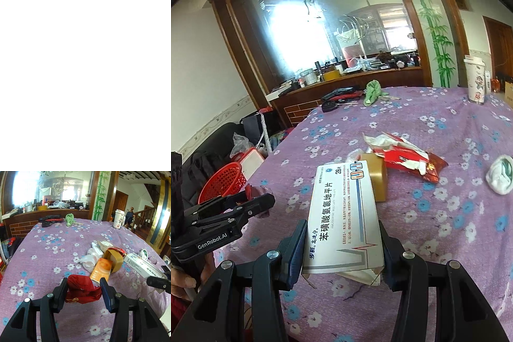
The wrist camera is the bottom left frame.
What's the distance from my viewpoint to the wooden counter at (45,214) in mm? Roughly is fine. -> 716 millimeters.
Compute the depth of the spot at (115,273) in camera coordinates. Report lengths in mm. Roughly is fine. -> 258 millimeters.
What's the distance to the wooden staircase at (144,214) from the camera position in mm? Roughly is fine. -> 2290 millimeters.
Estimate how far the table at (48,250) lies from the wooden counter at (45,214) in the physical scene. Report lengths in mm. Roughly is fine. -> 660 millimeters.
I'd like the distance from the camera to the bamboo painting at (100,197). Report lengths in mm. Roughly is fine. -> 868 millimeters.
From where the camera is, is the brown door at (121,202) the more distant one compared to the table at (48,250)? Answer yes or no. -> Yes.
At what distance from the camera does the spot at (42,291) appear in mm? Roughly is fine. -> 172 millimeters.
Which is the far one, the spot at (141,253) or the spot at (64,305)? -> The spot at (141,253).
